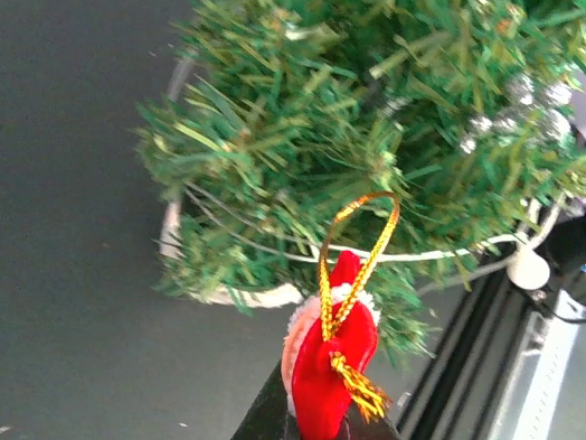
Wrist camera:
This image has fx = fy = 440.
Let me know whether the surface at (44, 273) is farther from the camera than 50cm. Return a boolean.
false

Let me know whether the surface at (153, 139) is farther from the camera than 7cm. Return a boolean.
true

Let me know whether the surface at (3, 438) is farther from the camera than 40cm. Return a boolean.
false

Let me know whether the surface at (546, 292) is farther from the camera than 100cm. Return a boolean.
false

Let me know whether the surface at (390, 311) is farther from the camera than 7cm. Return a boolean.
true

